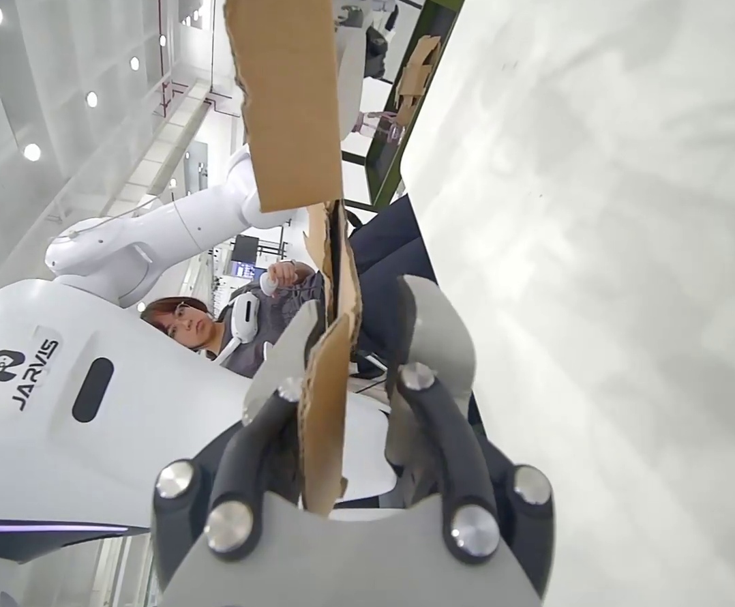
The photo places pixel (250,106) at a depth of 0.098 m.
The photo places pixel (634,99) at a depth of 0.218 m.
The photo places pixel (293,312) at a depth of 0.969 m.
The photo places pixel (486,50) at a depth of 0.388 m.
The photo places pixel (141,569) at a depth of 4.030 m.
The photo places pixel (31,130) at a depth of 3.530 m.
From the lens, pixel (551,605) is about 0.242 m away.
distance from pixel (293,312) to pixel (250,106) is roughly 0.896 m
